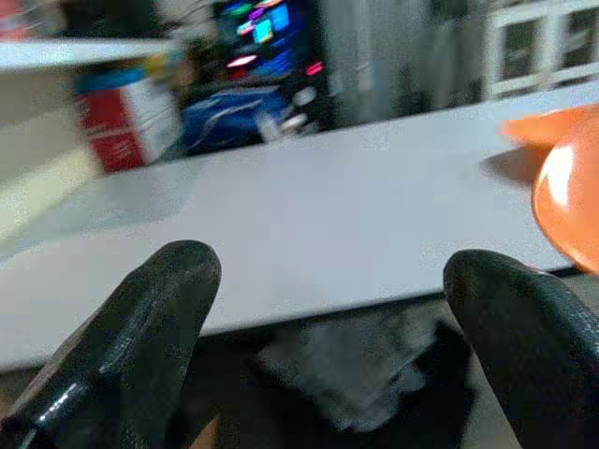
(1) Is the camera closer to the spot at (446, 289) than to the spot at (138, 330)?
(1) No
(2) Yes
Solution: (1) No
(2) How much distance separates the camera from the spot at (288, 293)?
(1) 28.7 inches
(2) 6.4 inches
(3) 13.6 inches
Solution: (3) 13.6 inches
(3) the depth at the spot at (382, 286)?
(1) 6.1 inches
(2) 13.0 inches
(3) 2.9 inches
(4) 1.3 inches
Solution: (2) 13.0 inches
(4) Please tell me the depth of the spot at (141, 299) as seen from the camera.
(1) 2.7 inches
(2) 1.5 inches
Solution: (1) 2.7 inches
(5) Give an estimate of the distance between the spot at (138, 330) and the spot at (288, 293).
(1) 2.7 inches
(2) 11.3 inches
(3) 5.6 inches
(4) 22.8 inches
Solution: (2) 11.3 inches
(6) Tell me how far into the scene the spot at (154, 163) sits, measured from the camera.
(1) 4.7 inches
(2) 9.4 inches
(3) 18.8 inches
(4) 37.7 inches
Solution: (4) 37.7 inches
